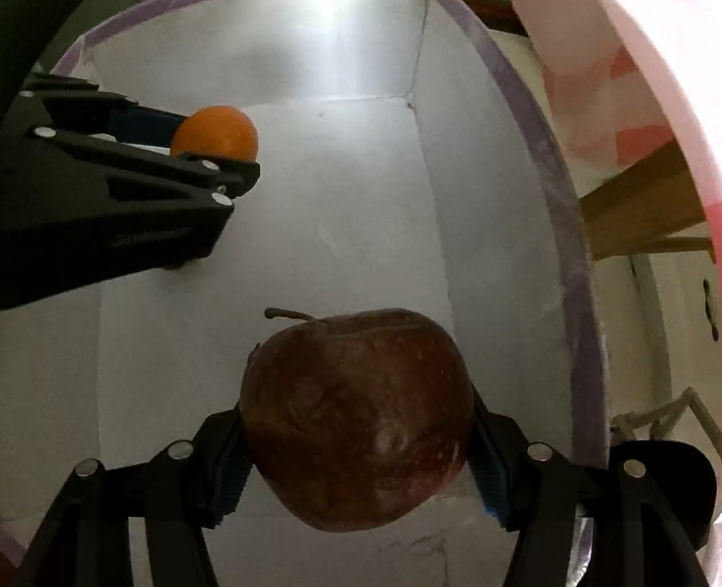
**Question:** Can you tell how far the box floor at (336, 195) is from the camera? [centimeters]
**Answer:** ~22.2 centimeters

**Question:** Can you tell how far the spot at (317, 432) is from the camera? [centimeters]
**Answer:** ~6.7 centimeters

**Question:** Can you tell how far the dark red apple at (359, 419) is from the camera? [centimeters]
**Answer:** ~6.6 centimeters

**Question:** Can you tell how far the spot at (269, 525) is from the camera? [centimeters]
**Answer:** ~16.6 centimeters

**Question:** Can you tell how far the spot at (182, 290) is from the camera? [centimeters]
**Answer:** ~20.0 centimeters

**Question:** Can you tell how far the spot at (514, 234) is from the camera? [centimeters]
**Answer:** ~13.6 centimeters

